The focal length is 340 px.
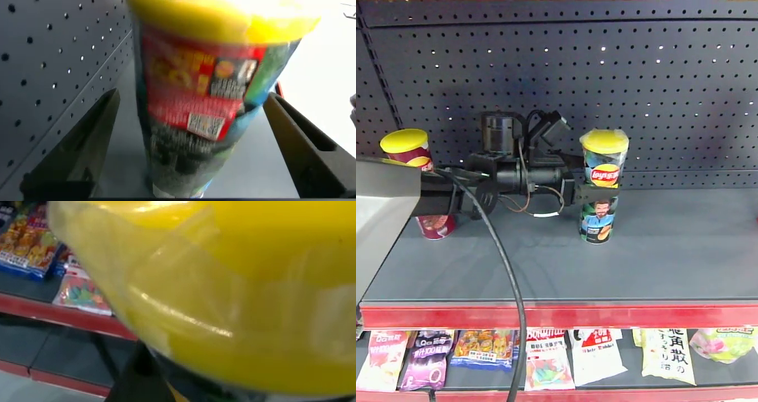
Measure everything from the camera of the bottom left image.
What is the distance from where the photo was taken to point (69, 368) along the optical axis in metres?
1.103

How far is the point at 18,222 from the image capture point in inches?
32.63

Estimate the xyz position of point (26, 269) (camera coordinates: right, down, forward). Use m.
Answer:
(-0.315, -0.069, 0.764)

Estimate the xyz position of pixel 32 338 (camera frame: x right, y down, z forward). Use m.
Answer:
(-0.458, 0.115, 1.165)

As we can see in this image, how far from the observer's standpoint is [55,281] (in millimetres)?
768

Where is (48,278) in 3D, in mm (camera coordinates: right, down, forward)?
(-274, -50, 774)

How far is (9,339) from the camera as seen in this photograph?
1173 mm

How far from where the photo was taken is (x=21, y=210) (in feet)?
2.783

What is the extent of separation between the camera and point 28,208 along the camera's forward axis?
846mm

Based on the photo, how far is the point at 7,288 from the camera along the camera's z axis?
2.544ft

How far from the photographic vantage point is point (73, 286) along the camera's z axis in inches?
29.30

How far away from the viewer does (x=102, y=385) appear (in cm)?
106.7

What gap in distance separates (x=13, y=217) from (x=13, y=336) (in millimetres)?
474
